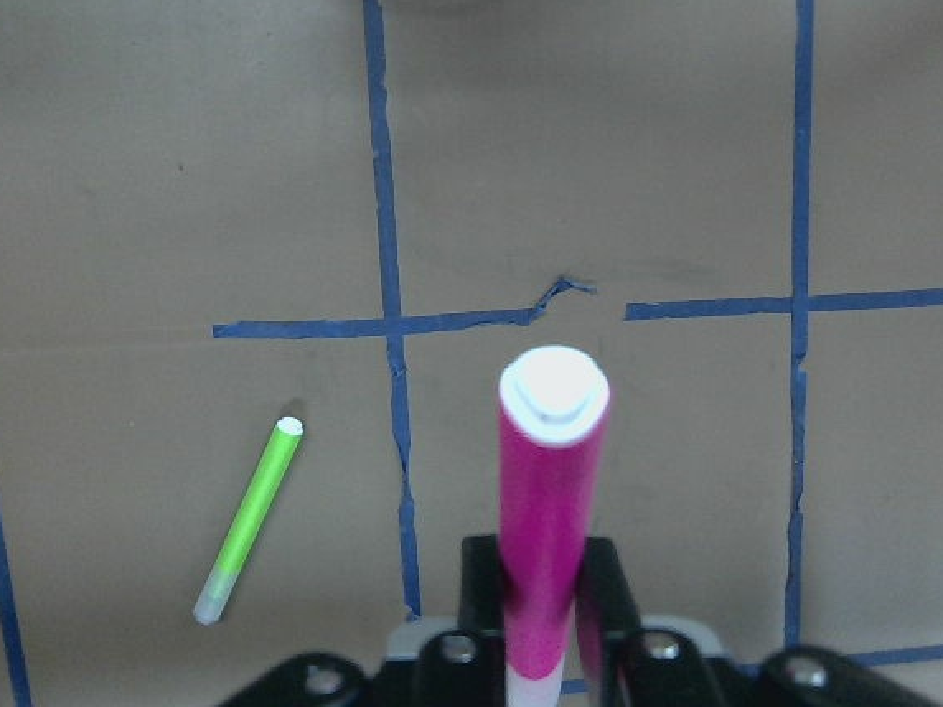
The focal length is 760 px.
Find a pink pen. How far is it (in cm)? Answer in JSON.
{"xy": [553, 389], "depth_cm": 10.9}
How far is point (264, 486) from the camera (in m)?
0.43
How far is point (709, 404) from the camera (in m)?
0.46
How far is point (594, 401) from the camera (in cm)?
11.0
